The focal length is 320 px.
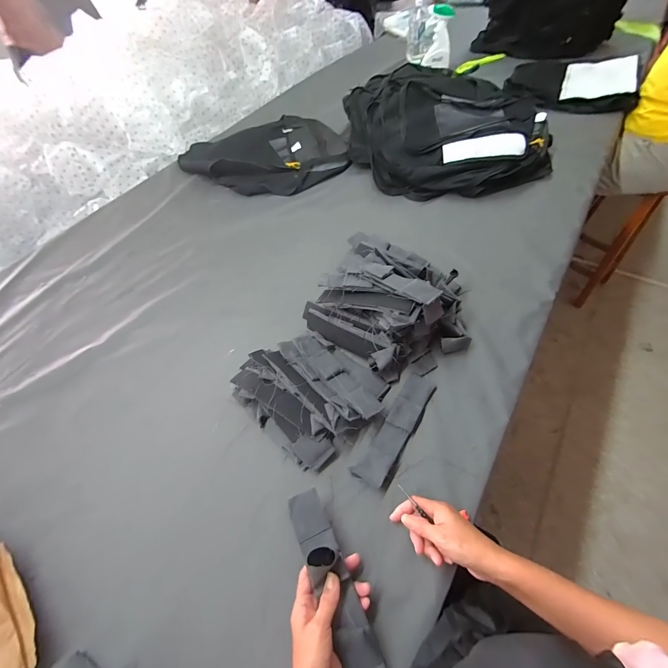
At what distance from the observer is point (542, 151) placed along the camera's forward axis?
918mm

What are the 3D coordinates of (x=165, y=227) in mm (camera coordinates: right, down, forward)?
(-487, -307, 924)

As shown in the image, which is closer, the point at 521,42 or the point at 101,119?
the point at 101,119

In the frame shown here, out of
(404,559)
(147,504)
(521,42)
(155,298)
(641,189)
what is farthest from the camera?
(521,42)

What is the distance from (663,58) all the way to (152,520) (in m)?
2.030

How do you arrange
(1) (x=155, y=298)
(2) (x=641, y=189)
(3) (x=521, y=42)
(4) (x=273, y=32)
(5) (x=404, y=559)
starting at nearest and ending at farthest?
(5) (x=404, y=559) → (1) (x=155, y=298) → (2) (x=641, y=189) → (3) (x=521, y=42) → (4) (x=273, y=32)

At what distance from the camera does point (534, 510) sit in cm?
107.4

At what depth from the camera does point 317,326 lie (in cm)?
64.1

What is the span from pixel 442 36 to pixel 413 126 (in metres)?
0.644

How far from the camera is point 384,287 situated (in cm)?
55.7

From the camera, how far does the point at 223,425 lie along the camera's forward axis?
1.841ft

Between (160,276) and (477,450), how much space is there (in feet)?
2.617

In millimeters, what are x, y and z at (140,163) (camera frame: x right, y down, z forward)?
(-748, -661, 1240)

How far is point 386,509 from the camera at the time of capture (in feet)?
1.494

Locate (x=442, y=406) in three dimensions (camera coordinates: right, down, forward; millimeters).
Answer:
(184, 122, 543)

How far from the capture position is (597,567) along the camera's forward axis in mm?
1025

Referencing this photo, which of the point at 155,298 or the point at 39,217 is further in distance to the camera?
the point at 39,217

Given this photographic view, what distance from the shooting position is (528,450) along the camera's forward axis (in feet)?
3.862

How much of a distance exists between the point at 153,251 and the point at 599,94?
1.679 metres

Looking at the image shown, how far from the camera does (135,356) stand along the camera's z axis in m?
0.647

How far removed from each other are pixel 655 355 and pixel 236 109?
2164 mm

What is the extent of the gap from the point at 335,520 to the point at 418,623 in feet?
0.488

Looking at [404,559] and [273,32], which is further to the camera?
[273,32]
